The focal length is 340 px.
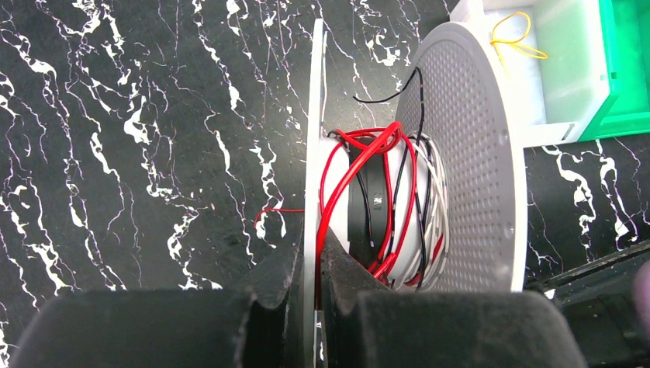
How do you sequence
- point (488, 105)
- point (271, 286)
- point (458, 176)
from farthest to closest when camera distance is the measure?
1. point (458, 176)
2. point (488, 105)
3. point (271, 286)

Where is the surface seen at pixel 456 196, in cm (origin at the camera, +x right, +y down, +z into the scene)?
(5.5, 0.5, 14.1)

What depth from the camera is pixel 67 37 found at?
0.40 meters

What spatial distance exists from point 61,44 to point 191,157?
0.700 ft

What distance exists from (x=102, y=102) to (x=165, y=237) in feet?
0.59

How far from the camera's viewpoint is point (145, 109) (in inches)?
15.75

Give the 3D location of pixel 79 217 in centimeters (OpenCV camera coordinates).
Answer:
(-29.9, 4.1, 39.7)

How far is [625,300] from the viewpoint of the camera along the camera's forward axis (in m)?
0.24

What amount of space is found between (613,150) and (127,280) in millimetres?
604

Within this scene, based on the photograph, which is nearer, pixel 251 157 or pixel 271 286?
pixel 271 286

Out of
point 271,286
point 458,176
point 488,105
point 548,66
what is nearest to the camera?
point 271,286

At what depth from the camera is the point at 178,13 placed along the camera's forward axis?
402mm

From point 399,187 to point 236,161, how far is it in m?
0.28

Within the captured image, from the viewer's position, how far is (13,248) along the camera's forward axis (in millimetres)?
396

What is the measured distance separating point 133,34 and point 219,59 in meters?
0.11

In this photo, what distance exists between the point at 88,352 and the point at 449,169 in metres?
0.14

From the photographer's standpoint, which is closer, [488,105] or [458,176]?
[488,105]

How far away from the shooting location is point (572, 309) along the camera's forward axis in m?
0.25

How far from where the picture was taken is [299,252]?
0.10 meters

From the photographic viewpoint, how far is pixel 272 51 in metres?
0.40

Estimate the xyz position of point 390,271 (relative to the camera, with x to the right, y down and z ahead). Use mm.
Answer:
(31, 42, 160)

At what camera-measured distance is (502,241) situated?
10.7cm

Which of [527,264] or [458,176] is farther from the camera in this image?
[527,264]
